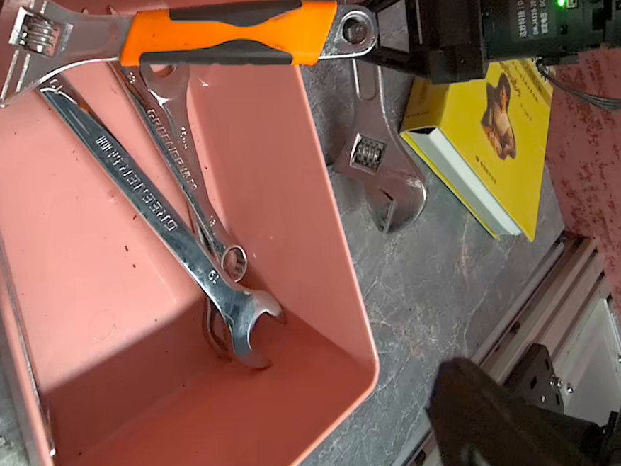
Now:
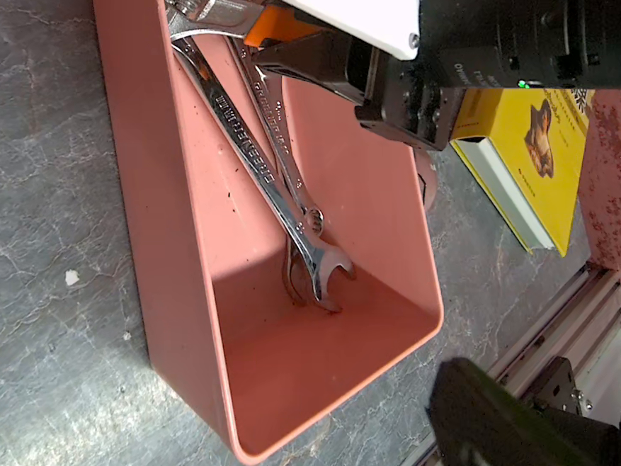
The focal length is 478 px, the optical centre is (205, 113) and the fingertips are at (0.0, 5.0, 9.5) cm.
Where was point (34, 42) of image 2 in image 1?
out of view
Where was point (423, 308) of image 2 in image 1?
[355, 356]
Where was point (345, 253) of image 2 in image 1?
[273, 295]
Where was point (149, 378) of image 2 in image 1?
out of view
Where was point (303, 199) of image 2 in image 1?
[220, 238]
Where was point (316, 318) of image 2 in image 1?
[242, 376]
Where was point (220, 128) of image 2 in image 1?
[105, 173]
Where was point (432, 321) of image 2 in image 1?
[366, 369]
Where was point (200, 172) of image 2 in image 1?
[82, 230]
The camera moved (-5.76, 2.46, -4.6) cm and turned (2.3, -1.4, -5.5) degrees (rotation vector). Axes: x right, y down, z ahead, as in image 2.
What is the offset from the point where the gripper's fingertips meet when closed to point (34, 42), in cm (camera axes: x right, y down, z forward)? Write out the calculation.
In image 1: out of view, so can't triangulate
Depth by eye ≈ 24.9 cm
Right of the camera ≈ -8.9 cm
Down from the camera ≈ -3.5 cm
From the fingertips = (right, down, depth) - fingertips = (-8.9, -3.5, 24.9) - (0.0, 5.0, 9.5) = (-8.9, -8.5, 15.4) cm
If I closed now, would that point be between the fingertips? no
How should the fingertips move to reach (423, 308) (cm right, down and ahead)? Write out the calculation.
In image 1: (355, 356)
Lens distortion: small
With the camera's turn undone = (355, 356) rotated by (-2.3, 1.4, 5.5) degrees = (346, 397)
Shift in y = 397 - 308 = 89 px
Pixels from centre = 397 - 113 = 284 px
Depth = (focal length × move down - pixels from centre × move ahead) / shift = (478 × 2.46 - 284 × (-4.6)) / 89 = (1175.88 - (-1306.4)) / 89 = 2482.28 / 89 = 27.9 cm
Right of the camera ≈ 12.8 cm
Down from the camera ≈ 10.7 cm
From the fingertips = (right, down, depth) - fingertips = (12.8, 10.7, 27.9) - (0.0, 5.0, 9.5) = (12.8, 5.7, 18.4) cm
If I closed now, would that point be between the fingertips? no
